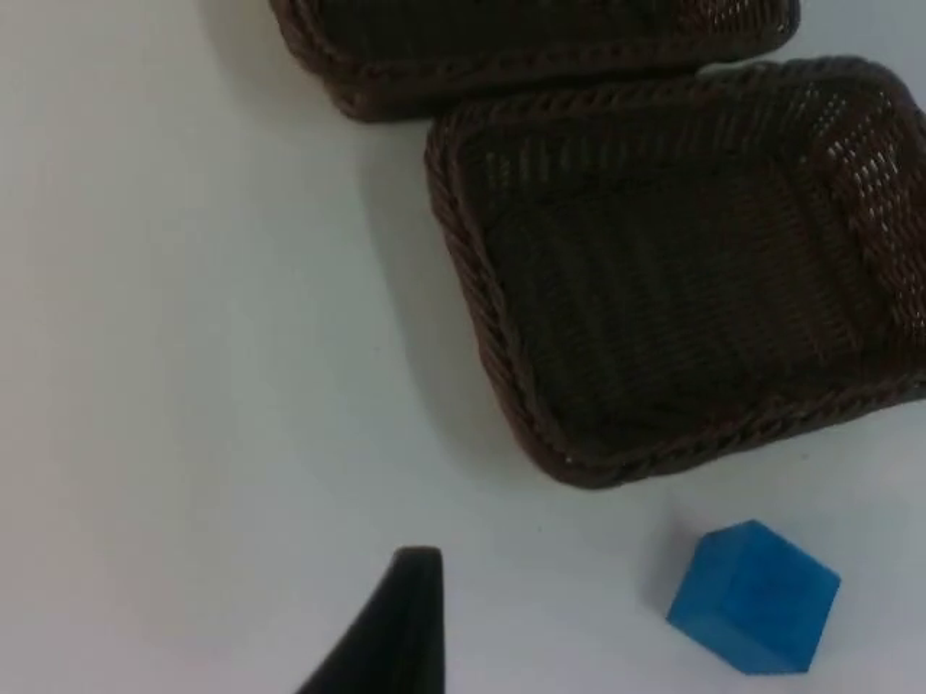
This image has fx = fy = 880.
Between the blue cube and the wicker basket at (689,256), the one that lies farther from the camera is the wicker basket.
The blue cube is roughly 0.067 meters across.
